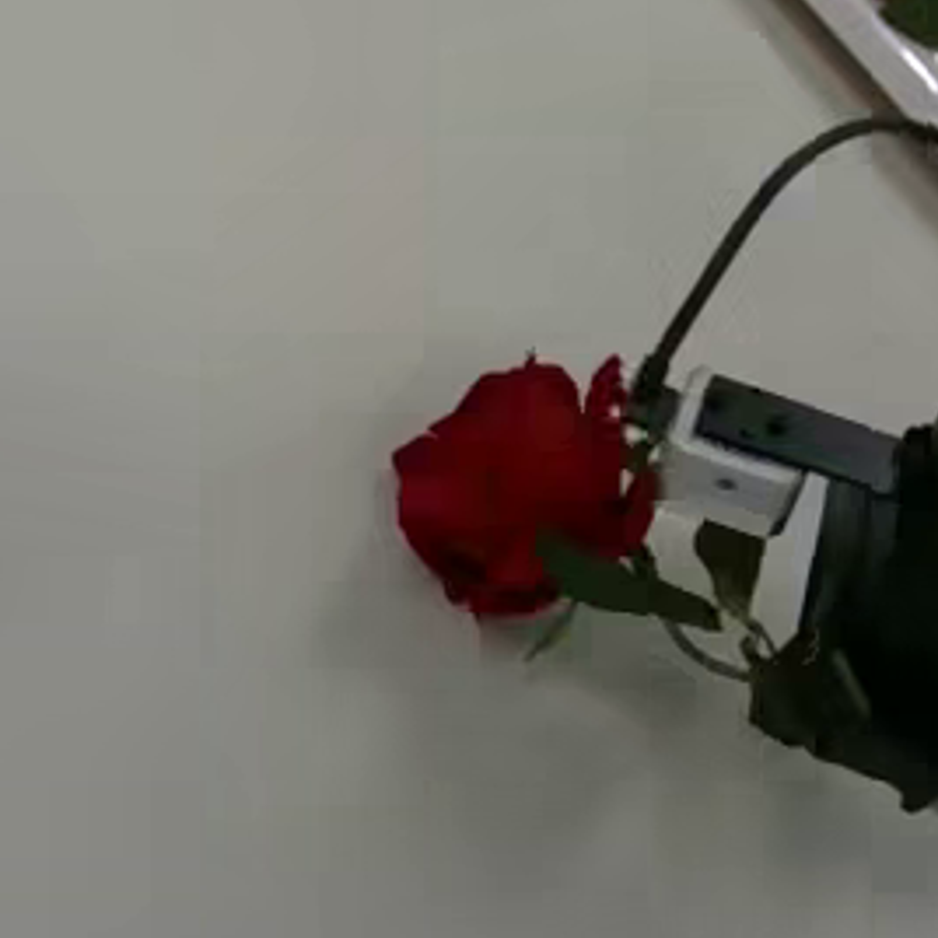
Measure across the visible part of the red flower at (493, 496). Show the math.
Real span ≈ 7.6 cm
Edges: (400, 525), (628, 456)
Span in the image = √((628 − 400)² + (525 − 456)²) = 238 px
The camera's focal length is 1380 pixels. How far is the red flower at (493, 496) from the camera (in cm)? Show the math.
Distance = focal length × real span ÷ span in the image = 1380 × 7.6 ÷ 238 = 44.1 cm
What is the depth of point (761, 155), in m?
0.691
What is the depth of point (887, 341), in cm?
66.2
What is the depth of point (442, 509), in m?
0.432
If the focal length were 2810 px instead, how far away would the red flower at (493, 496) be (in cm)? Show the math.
Distance = focal length × real span ÷ span in the image = 2810 × 7.6 ÷ 238 = 89.7 cm
